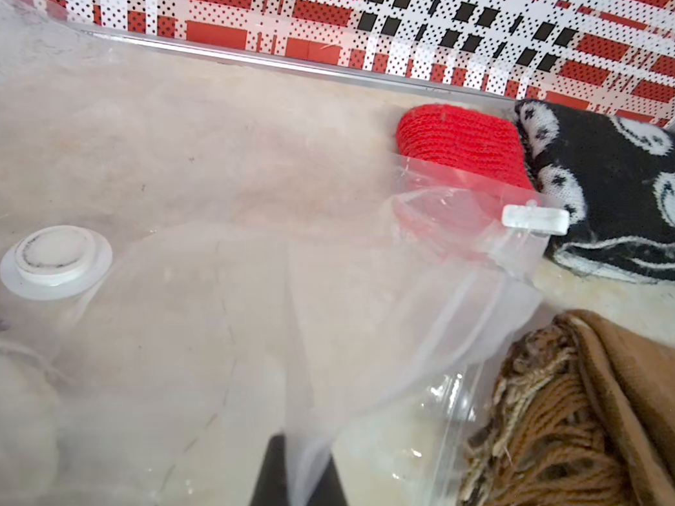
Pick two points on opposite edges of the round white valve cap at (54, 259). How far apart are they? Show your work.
Physical size ≈ 5.0 cm
Edge pixels: (46, 227), (65, 298)
Apparent size = sqrt((65 - 46)^2 + (298 - 227)^2) = 73 px
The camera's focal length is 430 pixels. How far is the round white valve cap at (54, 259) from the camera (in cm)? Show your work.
Depth = focal length * physical size / apparent size = 430 * 5.0 / 73 = 29.5 cm
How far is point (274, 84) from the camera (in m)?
0.452
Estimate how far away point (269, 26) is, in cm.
49.9
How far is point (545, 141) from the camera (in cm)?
41.1
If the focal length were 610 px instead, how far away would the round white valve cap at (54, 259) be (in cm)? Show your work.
Depth = focal length * physical size / apparent size = 610 * 5.0 / 73 = 41.8 cm
